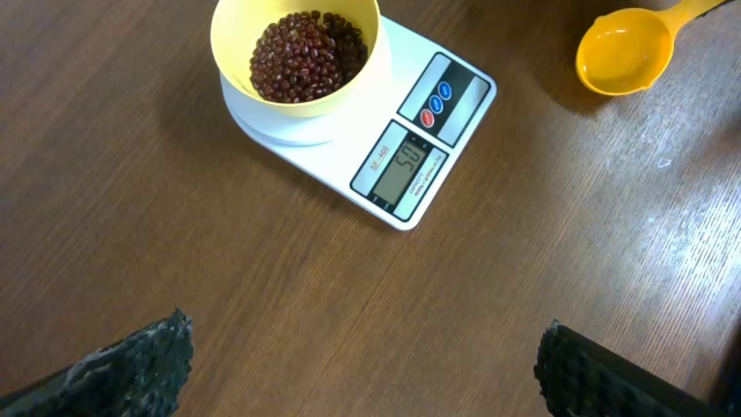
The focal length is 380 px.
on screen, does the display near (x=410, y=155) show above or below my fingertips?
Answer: above
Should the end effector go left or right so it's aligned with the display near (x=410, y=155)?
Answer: right
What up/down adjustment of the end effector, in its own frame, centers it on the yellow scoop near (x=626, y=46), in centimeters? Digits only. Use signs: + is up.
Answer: 5.8
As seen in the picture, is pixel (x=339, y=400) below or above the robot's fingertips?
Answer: below
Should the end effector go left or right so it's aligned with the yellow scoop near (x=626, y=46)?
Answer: right
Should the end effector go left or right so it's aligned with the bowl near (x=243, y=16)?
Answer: left
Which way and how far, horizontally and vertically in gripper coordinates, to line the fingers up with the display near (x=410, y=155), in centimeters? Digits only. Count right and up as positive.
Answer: 3.2, -2.3
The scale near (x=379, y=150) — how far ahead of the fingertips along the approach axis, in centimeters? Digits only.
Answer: 22.4
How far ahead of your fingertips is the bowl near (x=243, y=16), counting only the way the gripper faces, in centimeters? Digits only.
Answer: 24.8
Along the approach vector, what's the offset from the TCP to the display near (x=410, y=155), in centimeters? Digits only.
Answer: 22.3
